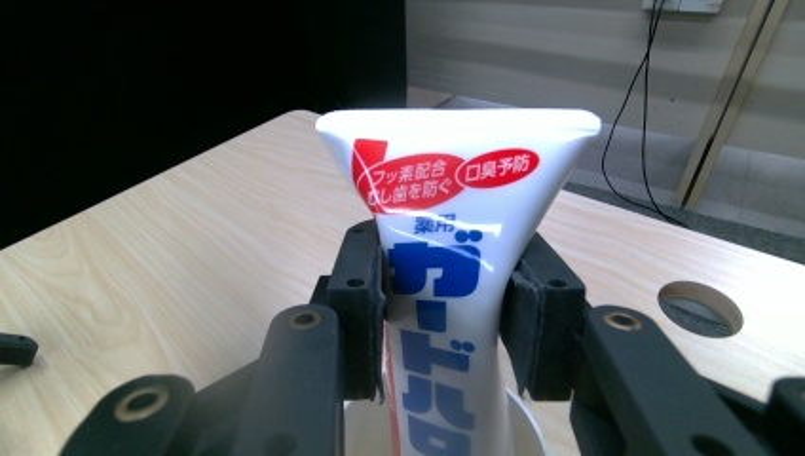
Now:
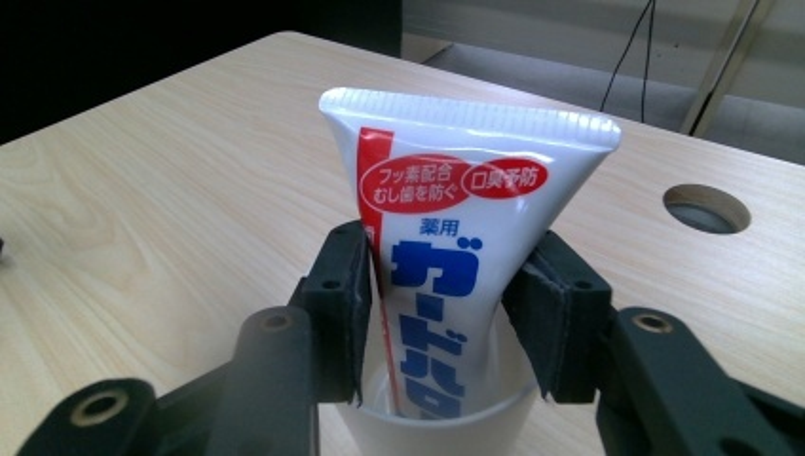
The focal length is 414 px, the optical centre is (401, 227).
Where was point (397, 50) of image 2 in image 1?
[403, 102]
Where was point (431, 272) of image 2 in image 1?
moved
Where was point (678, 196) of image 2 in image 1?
[673, 291]
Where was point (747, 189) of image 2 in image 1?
[737, 286]
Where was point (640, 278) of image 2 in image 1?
hidden
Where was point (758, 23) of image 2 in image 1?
[750, 79]
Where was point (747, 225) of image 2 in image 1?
[740, 326]
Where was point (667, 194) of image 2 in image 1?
[662, 291]
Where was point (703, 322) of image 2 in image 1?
hidden
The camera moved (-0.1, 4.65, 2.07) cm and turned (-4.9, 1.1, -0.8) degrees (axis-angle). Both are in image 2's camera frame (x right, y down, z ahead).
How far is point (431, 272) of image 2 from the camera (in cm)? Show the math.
In image 1: it moved, so can't triangulate
Depth ≈ 8.6 cm
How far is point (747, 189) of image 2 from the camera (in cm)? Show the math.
In image 1: (737, 286)
Lens distortion: small
With the camera's turn undone = (737, 286) rotated by (4.9, -1.1, 0.8) degrees = (721, 254)
Disparity in y = 254 - 189 = 65 px
Pixels from centre = 254 - 227 = 27 px
Depth = (focal length * move down - pixels from centre * move ahead) / disparity = (414 * 4.65 - 27 * 2.07) / 65 = (1925.1 - 55.89) / 65 = 1869.21 / 65 = 28.8 cm
